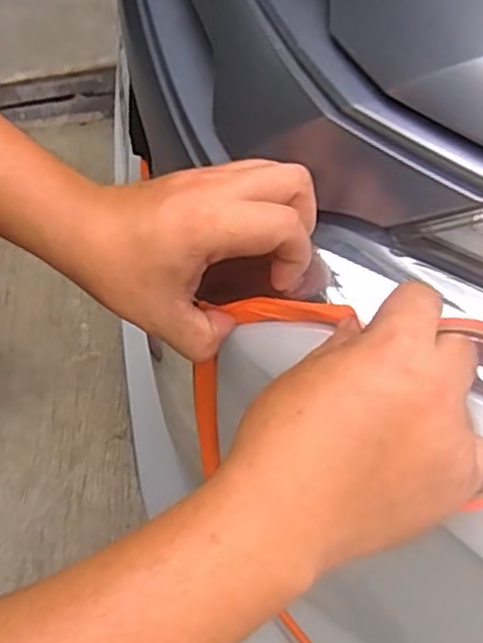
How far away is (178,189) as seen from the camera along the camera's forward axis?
0.368 m

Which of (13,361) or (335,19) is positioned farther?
(13,361)

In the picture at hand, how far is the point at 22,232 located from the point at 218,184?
10.8cm

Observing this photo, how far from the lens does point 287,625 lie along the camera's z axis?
1.736 ft

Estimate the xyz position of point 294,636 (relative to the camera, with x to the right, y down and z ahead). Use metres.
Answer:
(0.043, 0.258, 0.539)

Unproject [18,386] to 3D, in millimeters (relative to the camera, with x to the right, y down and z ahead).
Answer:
(-482, 142, 1405)

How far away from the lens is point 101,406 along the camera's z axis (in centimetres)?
144.4

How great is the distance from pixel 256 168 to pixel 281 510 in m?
0.191

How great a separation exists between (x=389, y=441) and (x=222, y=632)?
9.8cm

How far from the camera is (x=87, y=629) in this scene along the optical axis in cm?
22.0

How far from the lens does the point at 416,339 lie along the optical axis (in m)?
0.283

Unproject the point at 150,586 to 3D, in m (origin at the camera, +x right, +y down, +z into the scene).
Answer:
(-0.033, 0.096, 0.233)

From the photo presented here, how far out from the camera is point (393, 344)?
280 millimetres

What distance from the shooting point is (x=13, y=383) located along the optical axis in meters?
1.410

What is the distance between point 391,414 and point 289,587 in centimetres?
7.7

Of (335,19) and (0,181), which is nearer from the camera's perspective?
(0,181)

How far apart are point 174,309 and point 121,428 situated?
108.9cm

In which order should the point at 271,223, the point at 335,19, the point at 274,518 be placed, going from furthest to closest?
1. the point at 335,19
2. the point at 271,223
3. the point at 274,518

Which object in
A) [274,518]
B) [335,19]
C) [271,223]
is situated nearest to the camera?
[274,518]

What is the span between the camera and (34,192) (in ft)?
1.189

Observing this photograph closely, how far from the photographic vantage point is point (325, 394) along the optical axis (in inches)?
10.87

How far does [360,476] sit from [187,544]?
0.245 feet
